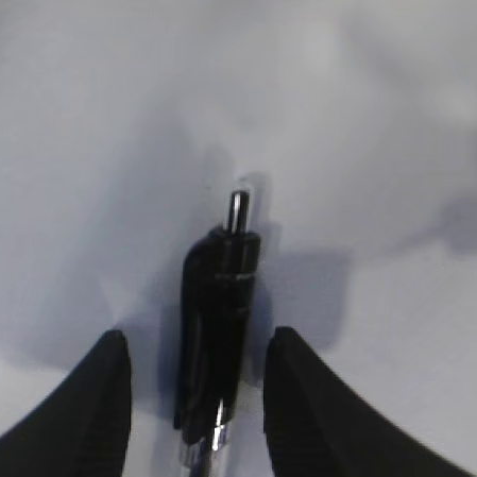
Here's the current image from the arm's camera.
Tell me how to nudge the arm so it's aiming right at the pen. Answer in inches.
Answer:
0.2 in to the right and 0.5 in up
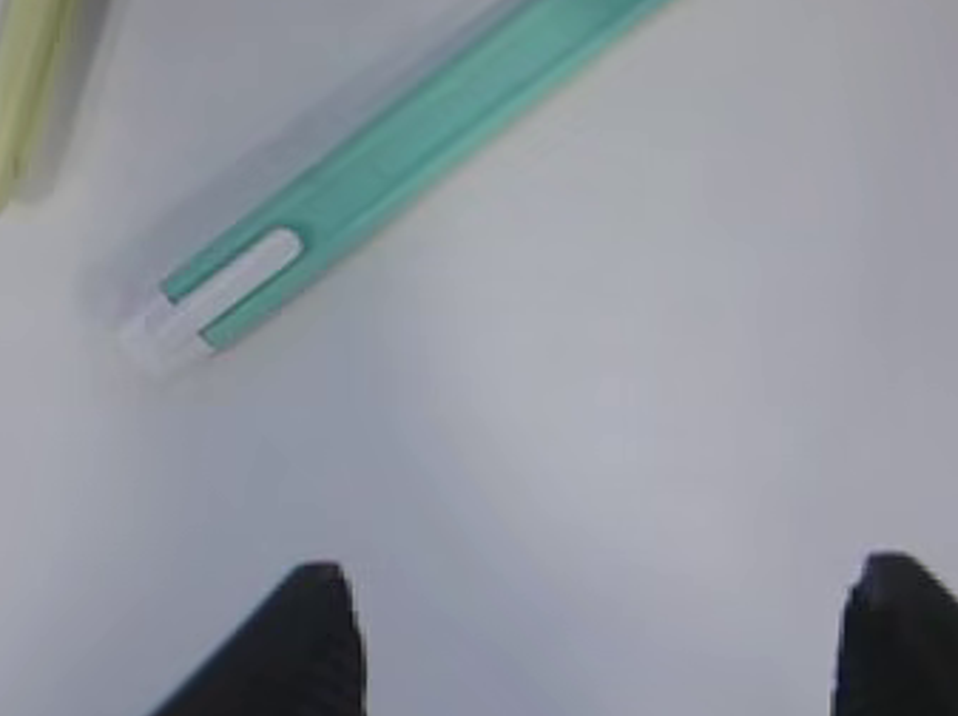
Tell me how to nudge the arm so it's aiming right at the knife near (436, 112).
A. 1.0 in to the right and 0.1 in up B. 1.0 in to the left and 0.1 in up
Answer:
B
